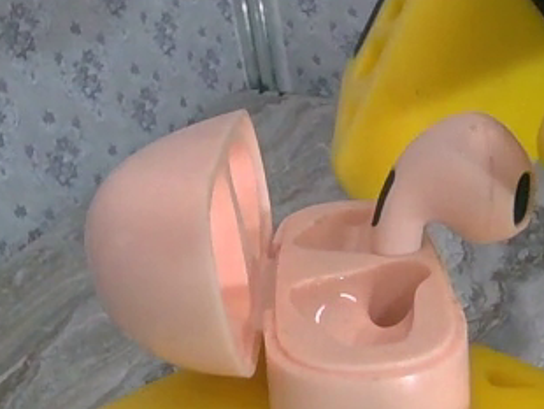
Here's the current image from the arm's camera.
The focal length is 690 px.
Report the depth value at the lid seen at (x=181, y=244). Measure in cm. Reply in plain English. In this image, the depth of the lid seen at (x=181, y=244) is roughly 6.5 centimetres.
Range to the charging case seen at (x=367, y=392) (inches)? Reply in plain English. Measured from the camera, the charging case seen at (x=367, y=392) is 2.4 inches away.
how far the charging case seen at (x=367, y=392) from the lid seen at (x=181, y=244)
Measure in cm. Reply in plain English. Taking depth into account, the charging case seen at (x=367, y=392) and the lid seen at (x=181, y=244) are 2.1 centimetres apart.
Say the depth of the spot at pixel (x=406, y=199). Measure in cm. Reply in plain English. Looking through the camera, the spot at pixel (x=406, y=199) is about 8.0 centimetres away.
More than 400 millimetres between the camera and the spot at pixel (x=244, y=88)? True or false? True
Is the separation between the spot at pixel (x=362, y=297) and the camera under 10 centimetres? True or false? True
